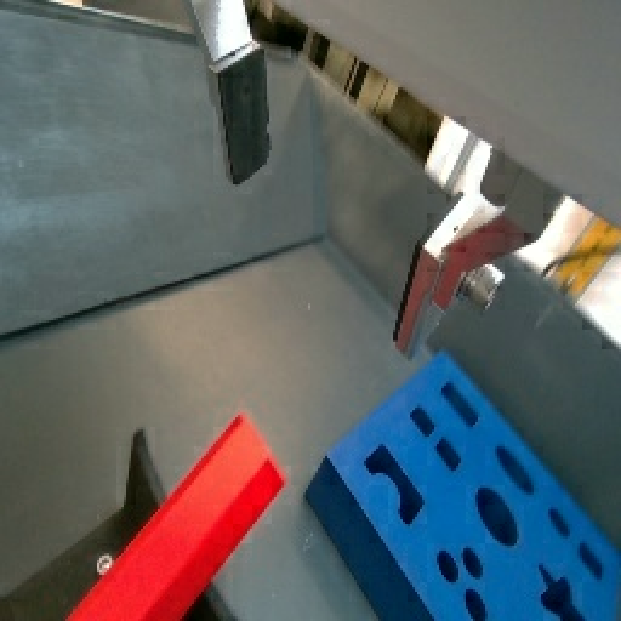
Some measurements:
what is distance of the spot at pixel (30,280) to the camera Roughly 32.0 cm.
Roughly how far is the spot at pixel (86,124) from the spot at pixel (282,389) in the actual scene? Roughly 27.3 cm.
Can you tell how far the spot at pixel (282,389) is from the camera? Roughly 39.9 cm.
What's the depth of the spot at pixel (23,40) in this frame? Roughly 32.6 cm.
Depth of the spot at pixel (578,282) from the viewer? Roughly 49.0 cm.
Length of the straight line joining the spot at pixel (23,40) and the spot at pixel (30,280)? Roughly 15.7 cm.
From where this photo was taken, how far away is the spot at pixel (141,384)? Roughly 33.6 cm.
Which of these two is further from the camera: the spot at pixel (86,124), the spot at pixel (367,190)? The spot at pixel (367,190).
